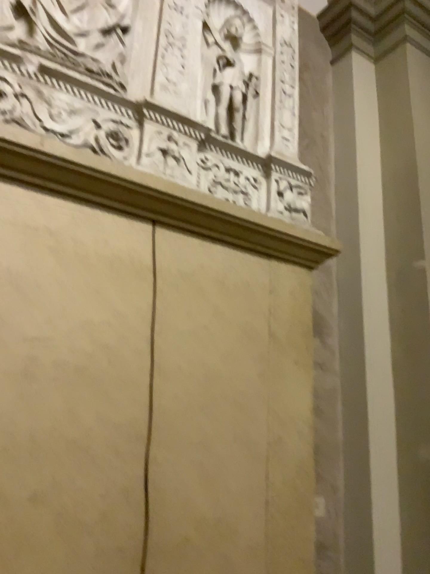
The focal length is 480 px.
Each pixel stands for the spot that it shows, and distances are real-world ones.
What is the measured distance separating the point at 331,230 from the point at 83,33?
1410mm

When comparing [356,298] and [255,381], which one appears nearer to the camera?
[255,381]

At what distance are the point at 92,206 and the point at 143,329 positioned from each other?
1.38 ft

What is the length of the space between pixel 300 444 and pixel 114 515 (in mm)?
715

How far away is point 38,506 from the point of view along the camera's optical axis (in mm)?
1246

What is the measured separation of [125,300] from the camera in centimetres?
151

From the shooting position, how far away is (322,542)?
6.56 feet

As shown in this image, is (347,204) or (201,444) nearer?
(201,444)

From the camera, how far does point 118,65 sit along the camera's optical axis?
1.77 metres

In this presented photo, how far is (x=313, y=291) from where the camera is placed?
2.34 metres

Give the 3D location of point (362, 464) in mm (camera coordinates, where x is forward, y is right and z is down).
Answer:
(2059, 629, 764)

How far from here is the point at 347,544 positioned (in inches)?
78.2

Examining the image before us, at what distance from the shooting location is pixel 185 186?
1680 millimetres

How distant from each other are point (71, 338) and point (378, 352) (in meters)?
1.45

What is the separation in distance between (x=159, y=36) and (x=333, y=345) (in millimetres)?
1533

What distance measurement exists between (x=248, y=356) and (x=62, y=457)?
27.9 inches

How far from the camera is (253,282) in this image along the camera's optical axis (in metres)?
1.80

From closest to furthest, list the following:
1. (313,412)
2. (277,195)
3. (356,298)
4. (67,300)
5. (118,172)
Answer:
1. (67,300)
2. (118,172)
3. (277,195)
4. (313,412)
5. (356,298)

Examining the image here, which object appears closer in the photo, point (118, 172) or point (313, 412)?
point (118, 172)

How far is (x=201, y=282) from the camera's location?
5.52ft

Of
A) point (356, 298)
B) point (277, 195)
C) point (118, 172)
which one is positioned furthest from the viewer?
point (356, 298)

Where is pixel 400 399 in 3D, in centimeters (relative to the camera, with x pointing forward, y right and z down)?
(213, 82, 50)

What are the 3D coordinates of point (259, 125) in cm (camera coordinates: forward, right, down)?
(215, 20, -71)
